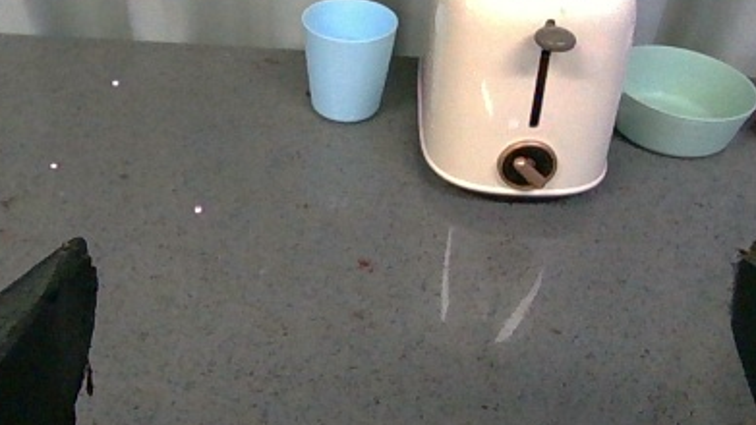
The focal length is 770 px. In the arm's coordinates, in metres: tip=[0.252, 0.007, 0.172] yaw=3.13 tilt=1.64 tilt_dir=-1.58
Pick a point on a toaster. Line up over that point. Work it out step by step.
Toaster: at (528, 41)
Spot straight below the gripper: below the picture
Error right in the picture ≈ 0.110 m
Error up in the picture ≈ 0.367 m
Picture right, in the arm's axes = (cos(yaw), sin(yaw)) = (cos(3.13), sin(3.13)) = (-1.000, 0.012)
Picture up, in the arm's axes = (-sin(yaw), cos(yaw)) = (-0.012, -1.000)
Move = error right × picture right + error up × picture up = 0.110 × (-1.000, 0.012) + 0.367 × (-0.012, -1.000) = (-0.114, -0.366) m
Goal = tip + move = (0.252, 0.007) + (-0.114, -0.366) = (0.138, -0.359) m
Distance to move = √((-0.114)² + (-0.366)²) = 0.383 m
Lined up before moving (within 0.02 m)? 0.383 ≥ 0.02, so no
